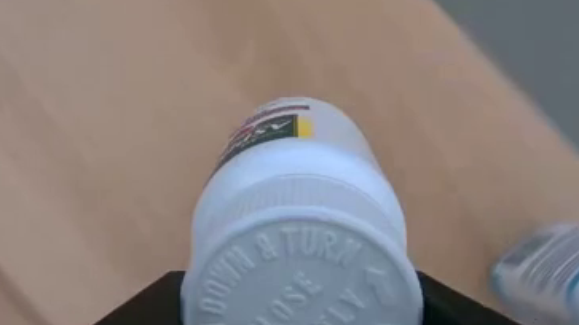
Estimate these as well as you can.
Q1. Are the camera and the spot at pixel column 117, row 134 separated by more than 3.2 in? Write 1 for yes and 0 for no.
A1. 1

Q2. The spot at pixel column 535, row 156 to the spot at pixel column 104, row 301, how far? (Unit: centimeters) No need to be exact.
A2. 18 cm

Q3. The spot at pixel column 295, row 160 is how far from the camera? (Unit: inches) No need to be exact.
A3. Maybe 4 in.

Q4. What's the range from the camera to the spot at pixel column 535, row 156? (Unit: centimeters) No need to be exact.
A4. The spot at pixel column 535, row 156 sits about 21 cm away.

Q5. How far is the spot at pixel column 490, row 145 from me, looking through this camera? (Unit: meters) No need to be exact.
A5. The spot at pixel column 490, row 145 sits about 0.21 m away.

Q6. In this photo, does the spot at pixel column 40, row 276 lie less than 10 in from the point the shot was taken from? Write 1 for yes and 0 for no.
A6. 1

